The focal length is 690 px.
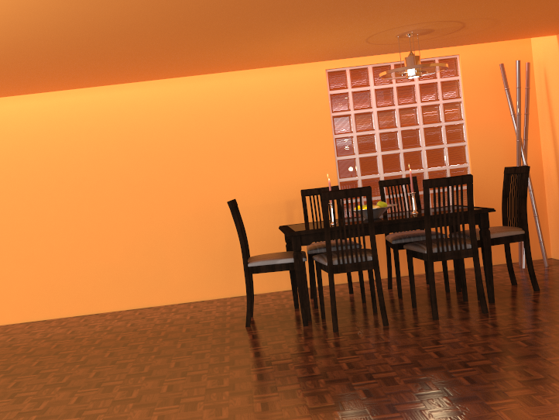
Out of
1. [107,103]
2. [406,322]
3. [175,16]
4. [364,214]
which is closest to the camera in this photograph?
[175,16]

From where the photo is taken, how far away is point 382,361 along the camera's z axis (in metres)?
3.21

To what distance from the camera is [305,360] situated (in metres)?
3.37

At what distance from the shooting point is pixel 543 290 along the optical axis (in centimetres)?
440

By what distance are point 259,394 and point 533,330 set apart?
1.47 metres

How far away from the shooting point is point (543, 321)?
11.9 feet

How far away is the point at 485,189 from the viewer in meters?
5.61

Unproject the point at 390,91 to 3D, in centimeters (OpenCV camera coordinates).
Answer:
(89, -95, 554)

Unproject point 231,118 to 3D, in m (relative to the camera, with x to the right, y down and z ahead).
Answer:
(-0.38, -0.73, 5.44)

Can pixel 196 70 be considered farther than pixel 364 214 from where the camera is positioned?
Yes

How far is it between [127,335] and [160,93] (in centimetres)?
199

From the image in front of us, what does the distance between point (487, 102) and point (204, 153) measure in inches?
90.9

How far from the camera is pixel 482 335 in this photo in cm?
349

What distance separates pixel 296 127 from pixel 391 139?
77 cm

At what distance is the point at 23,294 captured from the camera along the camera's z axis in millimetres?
5383

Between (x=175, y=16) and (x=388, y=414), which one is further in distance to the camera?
(x=175, y=16)

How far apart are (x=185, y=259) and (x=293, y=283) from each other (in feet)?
3.76

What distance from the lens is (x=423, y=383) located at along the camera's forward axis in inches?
111

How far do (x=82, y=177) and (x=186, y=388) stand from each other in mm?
2754

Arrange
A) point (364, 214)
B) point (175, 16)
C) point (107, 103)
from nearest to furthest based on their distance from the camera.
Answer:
point (175, 16), point (364, 214), point (107, 103)

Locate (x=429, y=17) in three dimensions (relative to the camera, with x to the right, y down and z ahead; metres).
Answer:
(0.86, -1.10, 3.97)

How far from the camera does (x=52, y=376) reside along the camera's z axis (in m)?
3.59

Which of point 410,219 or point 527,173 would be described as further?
point 527,173
